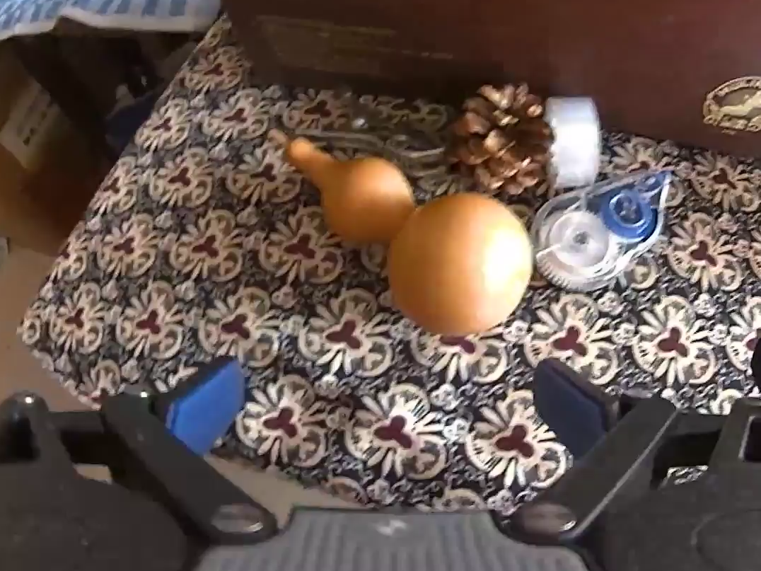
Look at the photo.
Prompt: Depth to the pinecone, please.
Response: 225 mm

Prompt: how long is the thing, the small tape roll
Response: 41 mm

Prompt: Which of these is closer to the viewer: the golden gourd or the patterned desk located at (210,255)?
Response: the golden gourd

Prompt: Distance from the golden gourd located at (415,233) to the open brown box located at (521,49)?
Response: 97 mm

